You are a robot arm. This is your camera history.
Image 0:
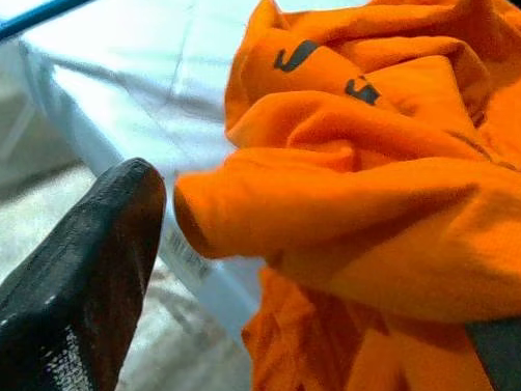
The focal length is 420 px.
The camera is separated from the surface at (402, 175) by 7.5 cm.
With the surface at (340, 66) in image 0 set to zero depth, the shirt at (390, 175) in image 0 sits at -6.9 cm.
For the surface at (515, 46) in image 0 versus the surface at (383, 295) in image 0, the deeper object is the surface at (515, 46) in image 0.
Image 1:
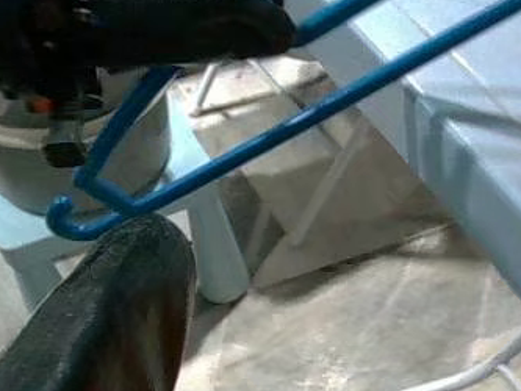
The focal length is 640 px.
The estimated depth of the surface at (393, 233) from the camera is 107.0 cm.
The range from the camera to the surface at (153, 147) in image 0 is 24.5 cm.
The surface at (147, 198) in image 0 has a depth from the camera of 8.4 cm.
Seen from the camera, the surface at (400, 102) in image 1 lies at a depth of 31.1 cm.
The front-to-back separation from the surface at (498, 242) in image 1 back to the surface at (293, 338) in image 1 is 69.5 cm.
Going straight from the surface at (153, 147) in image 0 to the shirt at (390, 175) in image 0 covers 19.2 cm.
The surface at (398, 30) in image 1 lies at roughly 32.7 cm from the camera.
